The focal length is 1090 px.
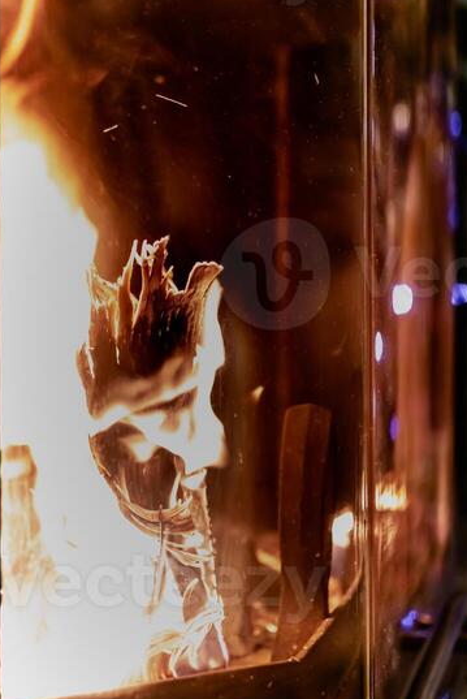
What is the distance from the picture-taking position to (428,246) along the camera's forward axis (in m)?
3.18

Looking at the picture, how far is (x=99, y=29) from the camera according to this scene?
203 cm

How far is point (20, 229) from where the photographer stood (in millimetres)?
1971

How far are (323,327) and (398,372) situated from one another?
1.57 ft

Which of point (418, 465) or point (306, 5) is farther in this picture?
point (418, 465)

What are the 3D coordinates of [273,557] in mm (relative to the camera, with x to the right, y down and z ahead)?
(82, 431, 2306)

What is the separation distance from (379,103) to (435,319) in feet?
3.79

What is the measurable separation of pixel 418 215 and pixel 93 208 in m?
1.22

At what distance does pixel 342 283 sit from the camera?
2.23 meters

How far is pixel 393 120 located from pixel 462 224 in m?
4.26

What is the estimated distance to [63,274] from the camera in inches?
79.7

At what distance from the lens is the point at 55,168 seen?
2001mm

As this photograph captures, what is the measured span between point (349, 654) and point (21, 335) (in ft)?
3.02

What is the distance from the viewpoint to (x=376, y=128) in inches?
90.4

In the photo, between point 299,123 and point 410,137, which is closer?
point 299,123

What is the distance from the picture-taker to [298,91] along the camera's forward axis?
218cm

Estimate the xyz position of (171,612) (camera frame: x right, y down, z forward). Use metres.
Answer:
(-0.12, 0.52, 2.19)

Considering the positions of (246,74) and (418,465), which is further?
(418,465)

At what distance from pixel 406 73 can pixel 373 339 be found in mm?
843

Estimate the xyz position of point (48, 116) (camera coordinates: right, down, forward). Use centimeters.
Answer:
(-34, -43, 198)

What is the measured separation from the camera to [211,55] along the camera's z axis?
2.14 metres
